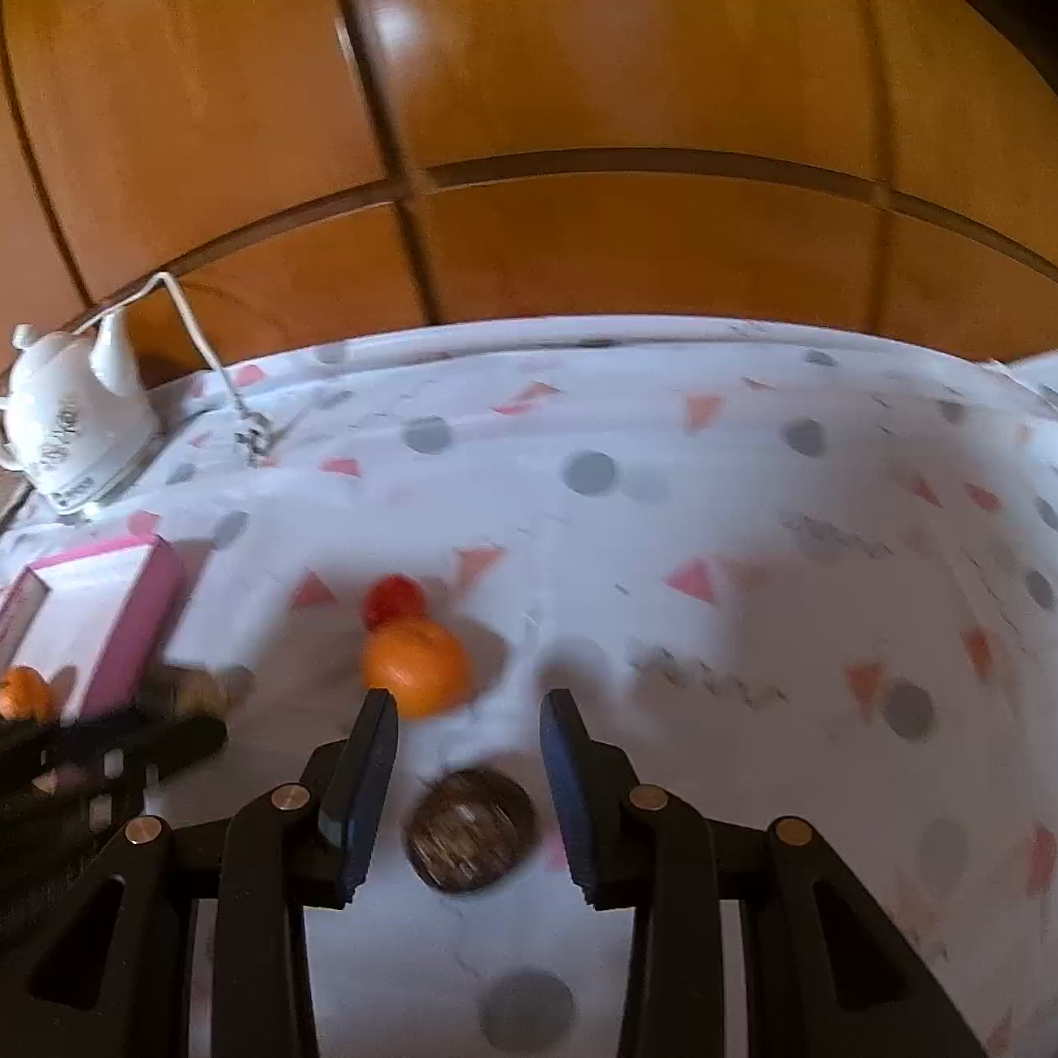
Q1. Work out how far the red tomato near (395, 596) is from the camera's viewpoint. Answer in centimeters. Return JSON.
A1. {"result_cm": 21}

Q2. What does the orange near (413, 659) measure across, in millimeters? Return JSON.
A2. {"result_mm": 38}

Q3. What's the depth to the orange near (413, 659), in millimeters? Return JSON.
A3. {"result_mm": 172}

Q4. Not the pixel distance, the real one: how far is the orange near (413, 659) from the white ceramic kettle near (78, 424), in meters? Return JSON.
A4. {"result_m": 0.39}

